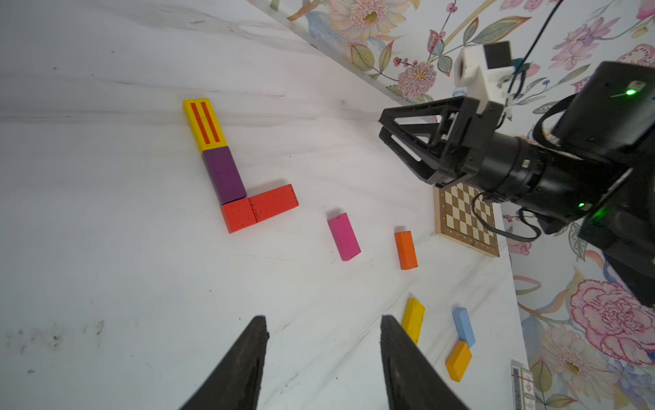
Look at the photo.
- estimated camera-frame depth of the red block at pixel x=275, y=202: 0.29 meters.
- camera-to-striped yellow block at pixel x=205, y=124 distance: 0.26 meters.
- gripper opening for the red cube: 0.03 meters.
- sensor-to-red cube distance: 0.26 meters.
